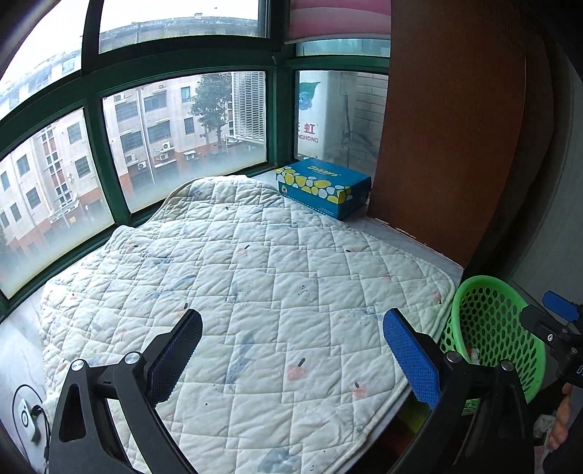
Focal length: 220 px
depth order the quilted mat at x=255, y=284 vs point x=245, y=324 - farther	the quilted mat at x=255, y=284
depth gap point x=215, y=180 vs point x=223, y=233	0.14 metres
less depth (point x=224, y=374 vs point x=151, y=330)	point x=224, y=374
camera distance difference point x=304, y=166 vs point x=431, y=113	0.31 metres
